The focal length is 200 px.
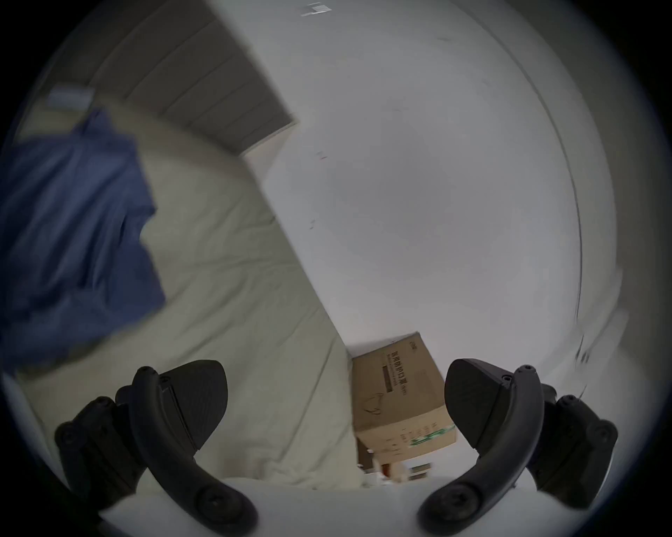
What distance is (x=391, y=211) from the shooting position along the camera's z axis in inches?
41.42

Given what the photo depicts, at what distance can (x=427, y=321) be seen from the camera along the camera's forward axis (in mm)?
1212

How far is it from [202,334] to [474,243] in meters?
1.39

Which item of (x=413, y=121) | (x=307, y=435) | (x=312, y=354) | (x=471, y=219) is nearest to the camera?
(x=307, y=435)

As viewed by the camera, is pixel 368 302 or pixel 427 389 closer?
pixel 427 389

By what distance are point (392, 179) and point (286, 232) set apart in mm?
668

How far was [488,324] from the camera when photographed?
3.876 ft

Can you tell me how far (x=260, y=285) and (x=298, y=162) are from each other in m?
0.75

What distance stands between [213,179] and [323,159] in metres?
0.63

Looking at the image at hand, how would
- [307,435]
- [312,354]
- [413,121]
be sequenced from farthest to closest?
[413,121] > [312,354] > [307,435]

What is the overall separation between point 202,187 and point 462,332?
1665 millimetres

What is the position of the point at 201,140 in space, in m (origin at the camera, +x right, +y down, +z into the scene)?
(-0.506, -0.485, 0.533)

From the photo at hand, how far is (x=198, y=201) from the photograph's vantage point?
0.44m

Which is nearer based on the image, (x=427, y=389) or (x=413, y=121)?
(x=427, y=389)

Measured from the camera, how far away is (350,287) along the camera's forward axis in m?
1.17

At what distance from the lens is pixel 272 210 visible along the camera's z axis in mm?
1058

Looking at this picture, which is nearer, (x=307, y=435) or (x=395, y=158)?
(x=307, y=435)

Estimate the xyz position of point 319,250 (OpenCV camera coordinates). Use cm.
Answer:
(-9.5, -10.7, 111.9)

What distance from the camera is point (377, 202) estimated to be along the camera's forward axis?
1.04 metres

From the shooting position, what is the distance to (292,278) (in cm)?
92.4

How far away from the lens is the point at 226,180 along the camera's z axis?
2.117 feet

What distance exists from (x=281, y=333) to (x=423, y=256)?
2.944 ft

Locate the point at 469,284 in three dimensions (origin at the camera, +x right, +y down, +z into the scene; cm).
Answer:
(88.3, 9.7, 113.0)
